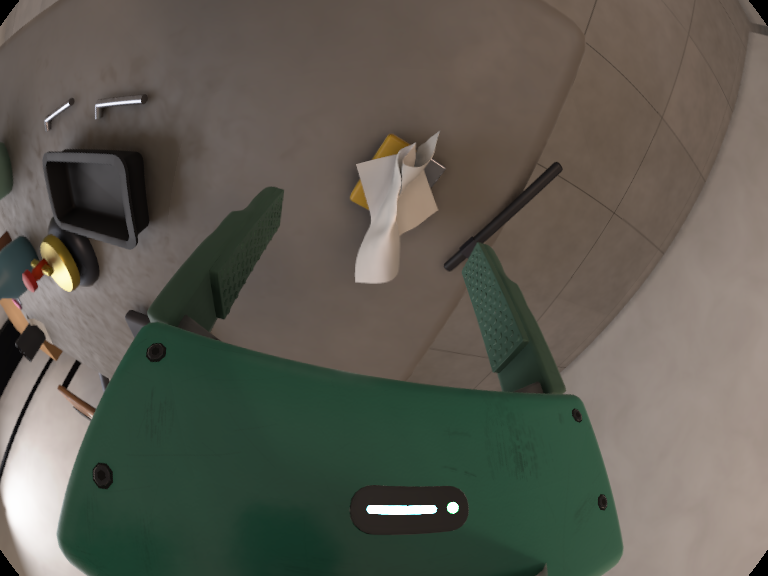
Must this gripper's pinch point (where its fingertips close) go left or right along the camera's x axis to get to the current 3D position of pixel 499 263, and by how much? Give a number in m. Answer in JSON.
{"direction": "right", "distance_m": 0.061}

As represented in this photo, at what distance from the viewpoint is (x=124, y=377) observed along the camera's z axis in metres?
0.031

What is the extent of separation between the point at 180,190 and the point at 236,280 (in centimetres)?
21.1

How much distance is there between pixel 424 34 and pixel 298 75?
97 mm

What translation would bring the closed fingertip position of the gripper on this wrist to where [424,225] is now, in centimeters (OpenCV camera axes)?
(3.8, -2.7, 10.1)

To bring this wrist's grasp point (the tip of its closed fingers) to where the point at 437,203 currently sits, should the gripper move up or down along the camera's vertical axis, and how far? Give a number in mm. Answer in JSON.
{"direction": "up", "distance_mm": 43}

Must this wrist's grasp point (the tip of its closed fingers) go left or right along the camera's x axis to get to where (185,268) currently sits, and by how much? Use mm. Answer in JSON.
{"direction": "left", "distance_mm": 57}

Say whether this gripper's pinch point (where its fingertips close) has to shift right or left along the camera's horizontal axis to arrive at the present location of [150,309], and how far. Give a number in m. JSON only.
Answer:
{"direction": "left", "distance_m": 0.059}

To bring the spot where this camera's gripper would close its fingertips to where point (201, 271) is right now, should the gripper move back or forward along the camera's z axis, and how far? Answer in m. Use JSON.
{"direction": "back", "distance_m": 0.073}

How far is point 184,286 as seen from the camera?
6.4 cm

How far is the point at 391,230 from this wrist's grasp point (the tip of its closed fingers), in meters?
0.041

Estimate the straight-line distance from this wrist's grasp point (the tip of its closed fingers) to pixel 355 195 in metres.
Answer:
0.081

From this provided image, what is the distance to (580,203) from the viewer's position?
95.4cm

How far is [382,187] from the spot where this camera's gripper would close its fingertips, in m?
0.077

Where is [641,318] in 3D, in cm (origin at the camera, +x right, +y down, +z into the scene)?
(158.0, 18.7, 119.7)

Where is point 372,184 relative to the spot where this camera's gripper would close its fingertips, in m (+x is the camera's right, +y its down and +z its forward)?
(-0.007, -0.049, 0.059)

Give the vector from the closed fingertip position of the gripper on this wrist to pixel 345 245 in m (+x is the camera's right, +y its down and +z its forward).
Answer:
(-0.034, -0.011, 0.115)

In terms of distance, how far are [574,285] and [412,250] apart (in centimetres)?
138.6

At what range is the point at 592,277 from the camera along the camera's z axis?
120.6cm

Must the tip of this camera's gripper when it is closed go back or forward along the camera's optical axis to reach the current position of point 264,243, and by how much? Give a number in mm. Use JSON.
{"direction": "back", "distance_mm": 25}
